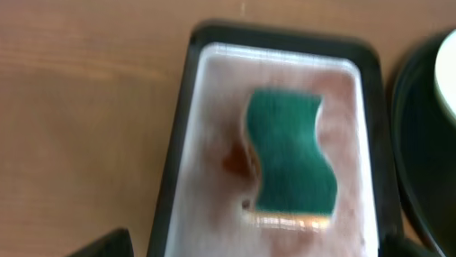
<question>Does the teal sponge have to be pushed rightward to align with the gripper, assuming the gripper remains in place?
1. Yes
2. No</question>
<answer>2</answer>
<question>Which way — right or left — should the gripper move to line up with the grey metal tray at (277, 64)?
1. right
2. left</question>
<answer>1</answer>
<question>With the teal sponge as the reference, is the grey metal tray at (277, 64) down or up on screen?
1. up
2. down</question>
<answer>1</answer>
